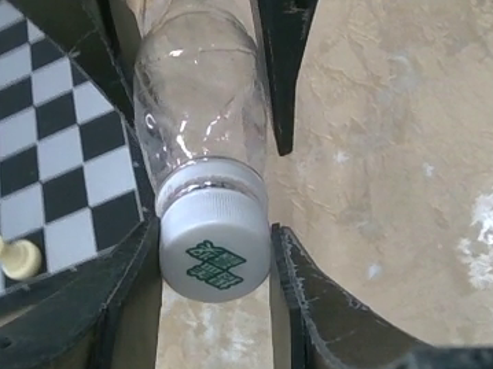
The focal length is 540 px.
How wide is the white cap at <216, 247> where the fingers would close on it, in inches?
Best guess: 1.0 inches.
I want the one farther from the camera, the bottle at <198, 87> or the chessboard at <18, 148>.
The chessboard is further away.
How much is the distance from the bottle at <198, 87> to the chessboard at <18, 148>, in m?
It's about 0.289 metres.
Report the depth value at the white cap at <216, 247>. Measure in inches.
Around 5.2 inches.
